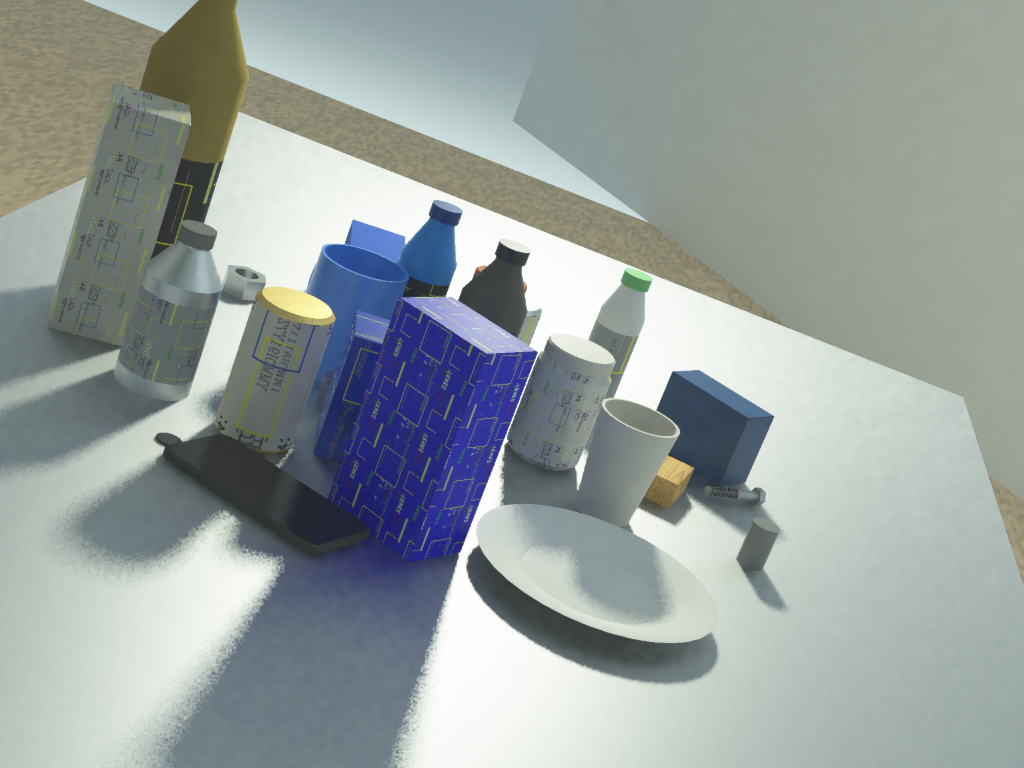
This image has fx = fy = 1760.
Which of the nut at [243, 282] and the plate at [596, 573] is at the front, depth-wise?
the plate
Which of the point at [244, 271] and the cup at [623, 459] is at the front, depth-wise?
the cup at [623, 459]
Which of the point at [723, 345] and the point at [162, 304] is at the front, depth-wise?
the point at [162, 304]
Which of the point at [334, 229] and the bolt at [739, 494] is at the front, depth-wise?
the bolt at [739, 494]
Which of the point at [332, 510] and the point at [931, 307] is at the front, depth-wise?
the point at [332, 510]
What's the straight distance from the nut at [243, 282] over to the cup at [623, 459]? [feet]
1.5 feet
